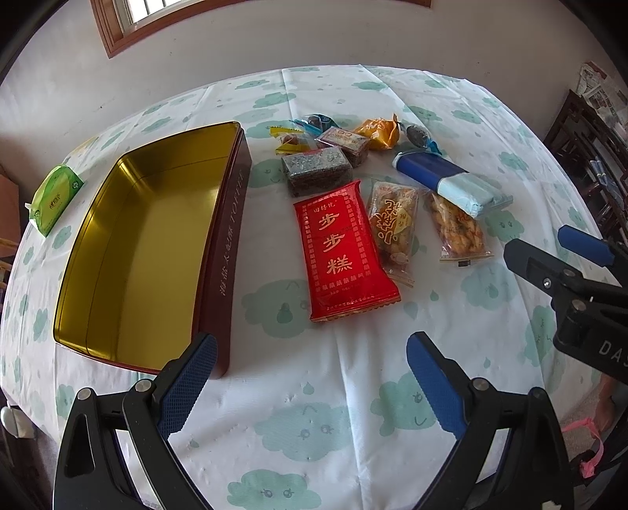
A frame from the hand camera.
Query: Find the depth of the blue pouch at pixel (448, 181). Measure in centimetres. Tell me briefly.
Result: Close to 18cm.
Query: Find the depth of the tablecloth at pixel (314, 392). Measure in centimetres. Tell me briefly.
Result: Close to 15cm.
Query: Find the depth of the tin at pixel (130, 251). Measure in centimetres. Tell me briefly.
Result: Close to 20cm.
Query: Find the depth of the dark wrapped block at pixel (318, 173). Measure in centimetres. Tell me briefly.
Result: Close to 20cm.
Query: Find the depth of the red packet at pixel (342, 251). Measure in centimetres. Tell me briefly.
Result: Close to 17cm.
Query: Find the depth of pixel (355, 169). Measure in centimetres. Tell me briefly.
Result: Close to 23cm.
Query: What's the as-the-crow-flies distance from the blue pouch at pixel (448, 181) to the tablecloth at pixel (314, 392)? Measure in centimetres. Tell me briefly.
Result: About 20cm apart.
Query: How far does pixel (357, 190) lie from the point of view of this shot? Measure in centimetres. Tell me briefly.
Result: Pixel (357, 190) sits about 18cm away.
